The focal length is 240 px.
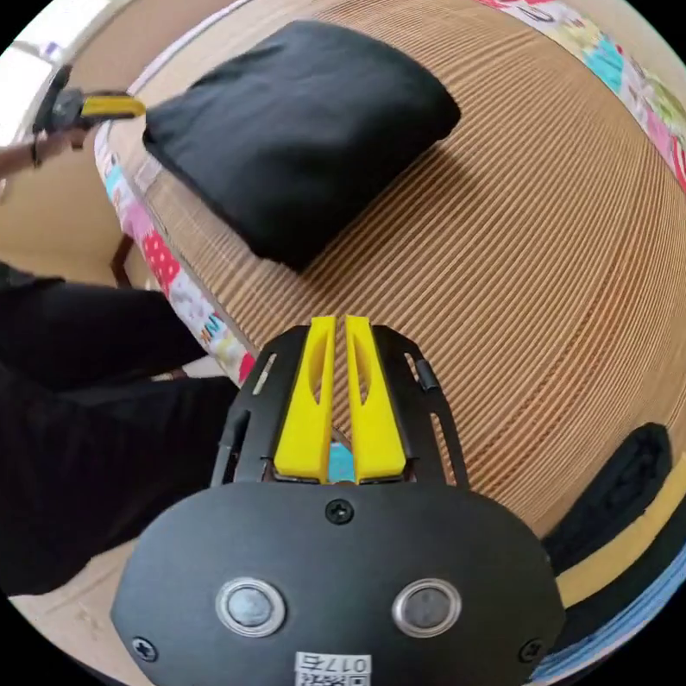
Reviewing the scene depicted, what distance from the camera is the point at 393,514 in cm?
4.5

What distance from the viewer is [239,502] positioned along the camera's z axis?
0.05m

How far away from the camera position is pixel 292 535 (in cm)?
4.2

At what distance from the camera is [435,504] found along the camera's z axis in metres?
0.05

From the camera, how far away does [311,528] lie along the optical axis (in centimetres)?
4.3

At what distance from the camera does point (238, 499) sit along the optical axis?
0.05m

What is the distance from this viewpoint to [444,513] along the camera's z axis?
0.04 metres

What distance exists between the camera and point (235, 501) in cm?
4.6
